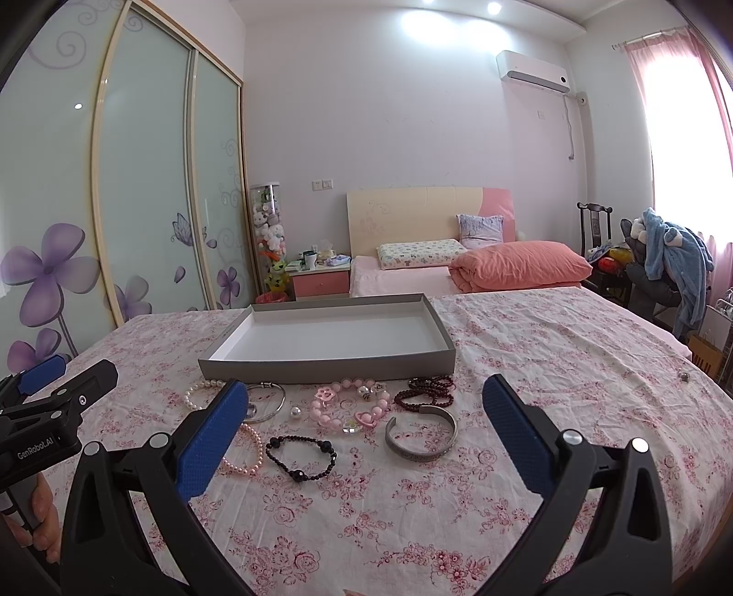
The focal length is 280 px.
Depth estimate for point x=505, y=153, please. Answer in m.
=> 2.153 m.
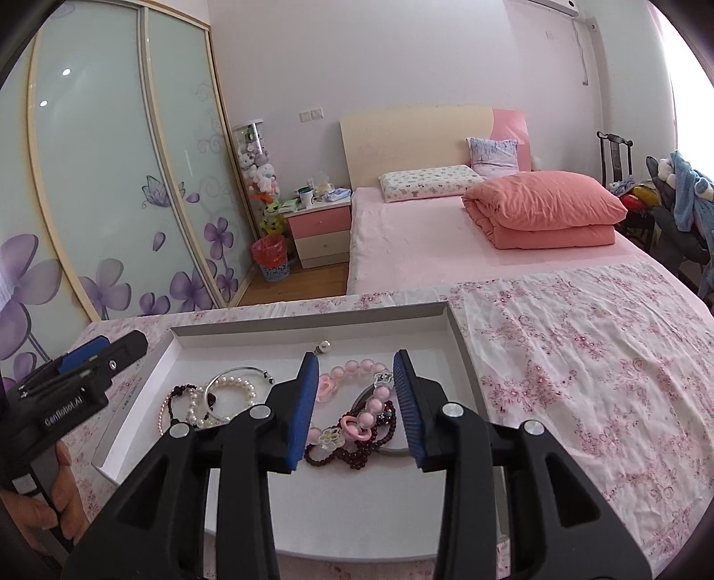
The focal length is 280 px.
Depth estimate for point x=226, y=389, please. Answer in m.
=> 0.235 m.
